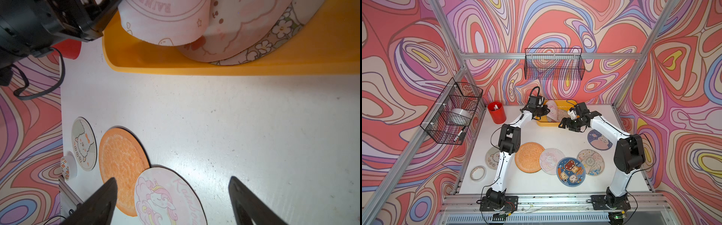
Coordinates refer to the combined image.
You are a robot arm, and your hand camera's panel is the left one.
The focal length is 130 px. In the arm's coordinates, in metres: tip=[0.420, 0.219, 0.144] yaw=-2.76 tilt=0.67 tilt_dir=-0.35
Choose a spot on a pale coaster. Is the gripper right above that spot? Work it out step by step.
Pale coaster: at (233, 38)
Spot straight below the gripper: (217, 143)
Error right in the image ≈ 0.023 m
Error up in the image ≈ 0.146 m
Image right, in the arm's axes = (cos(yaw), sin(yaw)) = (cos(-2.76), sin(-2.76)) = (-0.928, -0.372)
Image up, in the arm's axes = (-sin(yaw), cos(yaw)) = (0.372, -0.928)
Move = error right × image right + error up × image up = 0.023 × (-0.928, -0.372) + 0.146 × (0.372, -0.928) = (0.033, -0.144) m
Goal = tip + move = (0.420, 0.219) + (0.033, -0.144) = (0.453, 0.075) m
Length of the move = √(0.033² + (-0.144)²) = 0.148 m
Lined up (within 0.02 m)? 0.148 ≥ 0.02, so no
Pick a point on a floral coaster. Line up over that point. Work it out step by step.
Floral coaster: at (276, 33)
Spot straight below the gripper: (217, 143)
Error right in the image ≈ 0.072 m
Error up in the image ≈ 0.142 m
Image right, in the arm's axes = (cos(yaw), sin(yaw)) = (cos(-2.76), sin(-2.76)) = (-0.928, -0.372)
Image up, in the arm's axes = (-sin(yaw), cos(yaw)) = (0.372, -0.928)
Move = error right × image right + error up × image up = 0.072 × (-0.928, -0.372) + 0.142 × (0.372, -0.928) = (-0.014, -0.159) m
Goal = tip + move = (0.420, 0.219) + (-0.014, -0.159) = (0.406, 0.060) m
Length of the move = √((-0.014)² + (-0.159)²) = 0.160 m
Already lined up (within 0.02 m)? 0.160 ≥ 0.02, so no
